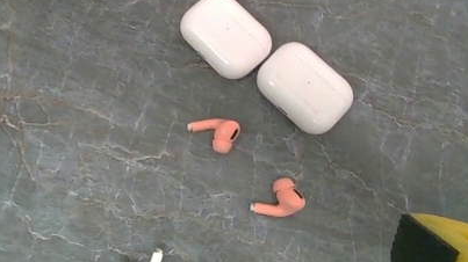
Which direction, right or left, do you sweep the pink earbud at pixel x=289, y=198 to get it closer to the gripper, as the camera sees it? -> Left.
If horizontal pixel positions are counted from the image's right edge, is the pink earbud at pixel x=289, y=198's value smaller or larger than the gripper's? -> Smaller.
